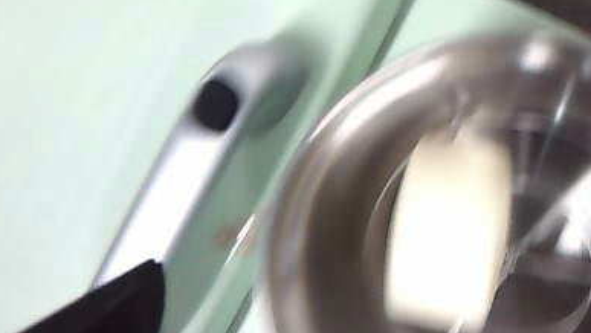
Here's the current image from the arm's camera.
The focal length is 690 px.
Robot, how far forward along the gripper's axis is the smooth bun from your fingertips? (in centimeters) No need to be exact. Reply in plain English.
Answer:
In the gripper's forward direction, the gap from the tips to the smooth bun measures 8 cm.
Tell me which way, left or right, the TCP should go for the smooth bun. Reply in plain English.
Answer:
Aligning the TCP with the smooth bun requires a shift to the right.
